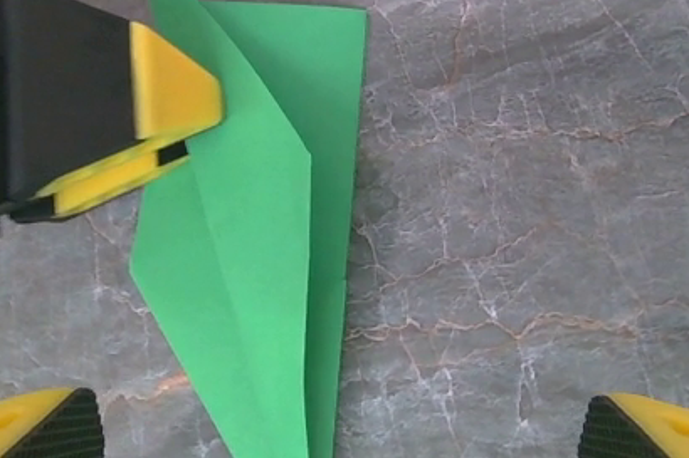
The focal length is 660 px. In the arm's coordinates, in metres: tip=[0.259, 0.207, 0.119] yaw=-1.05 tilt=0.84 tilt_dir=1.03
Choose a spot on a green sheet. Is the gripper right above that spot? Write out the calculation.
Green sheet: pixel (241, 239)
Where the gripper would land: (521, 383)
Offset right in the picture ≈ -0.084 m
Offset up in the picture ≈ 0.045 m
Picture right, in the arm's axes = (cos(yaw), sin(yaw)) = (cos(-1.05), sin(-1.05)) = (0.498, -0.867)
Picture up, in the arm's axes = (-sin(yaw), cos(yaw)) = (0.867, 0.498)
Move = offset right × picture right + offset up × picture up = -0.084 × (0.498, -0.867) + 0.045 × (0.867, 0.498) = (-0.003, 0.095) m
Goal = tip + move = (0.259, 0.207) + (-0.003, 0.095) = (0.256, 0.302) m
Length of the move = √((-0.003)² + 0.095²) = 0.095 m
Lined up (within 0.02 m)? 0.095 ≥ 0.02, so no
